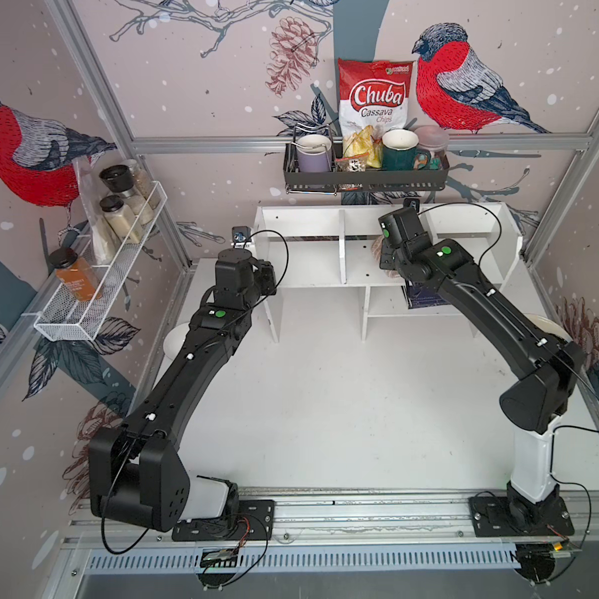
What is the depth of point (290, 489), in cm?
80.3
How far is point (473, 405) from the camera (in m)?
0.910
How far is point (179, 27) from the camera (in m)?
0.773
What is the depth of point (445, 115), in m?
0.938
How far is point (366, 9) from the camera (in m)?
0.764
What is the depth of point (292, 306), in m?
1.114
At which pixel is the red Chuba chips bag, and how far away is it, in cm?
(374, 94), 79.6 cm
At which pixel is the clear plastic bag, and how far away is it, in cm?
(88, 174), 73.8 cm
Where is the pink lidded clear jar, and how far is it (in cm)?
(433, 139), 86.3 cm
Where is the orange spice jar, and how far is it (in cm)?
(74, 271), 66.4 cm
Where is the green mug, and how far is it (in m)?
(400, 149), 0.807 m
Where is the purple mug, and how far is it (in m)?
(313, 149), 0.815 m
